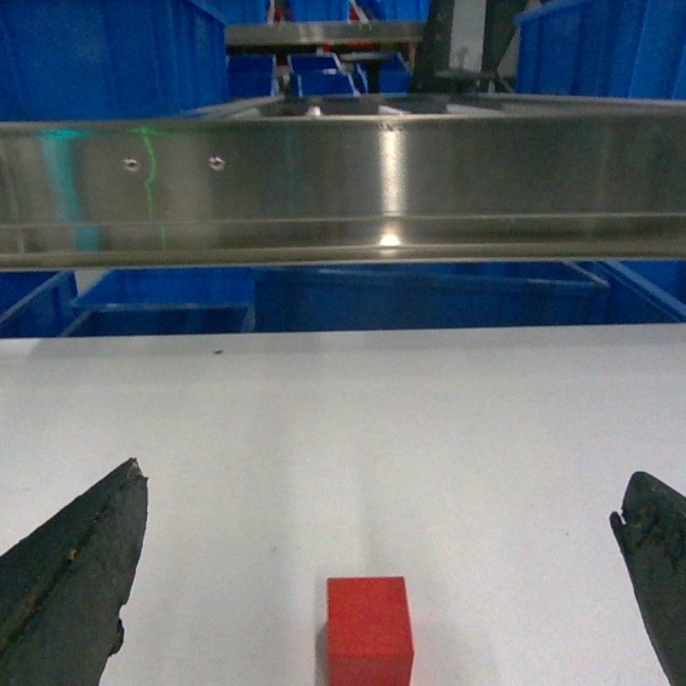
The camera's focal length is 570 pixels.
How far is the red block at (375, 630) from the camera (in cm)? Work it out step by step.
Real size ≈ 3.4 cm
Edge pixels: (326, 630), (410, 630)
Size in pixels = 410 - 326 = 84 px
Distance from the camera = focal length × real size / size in pixels = 570 × 3.4 / 84 = 23.1 cm
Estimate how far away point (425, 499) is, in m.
0.34
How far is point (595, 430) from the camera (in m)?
0.39
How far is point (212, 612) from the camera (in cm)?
27.6
